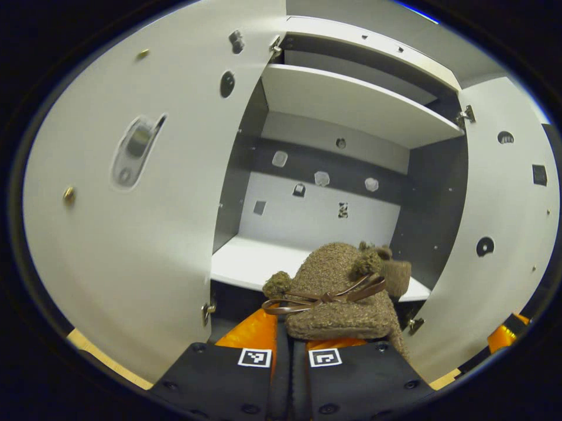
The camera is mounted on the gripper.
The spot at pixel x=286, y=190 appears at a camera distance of 0.572 meters.
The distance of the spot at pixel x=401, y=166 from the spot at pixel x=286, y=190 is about 0.419 meters.
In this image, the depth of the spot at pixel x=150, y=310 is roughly 0.118 meters.
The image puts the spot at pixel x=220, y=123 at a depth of 0.201 meters.
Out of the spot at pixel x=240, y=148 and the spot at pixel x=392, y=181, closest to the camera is the spot at pixel x=240, y=148.
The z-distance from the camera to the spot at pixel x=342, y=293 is 0.104 meters.
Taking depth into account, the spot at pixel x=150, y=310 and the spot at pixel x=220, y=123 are 0.246 meters apart.
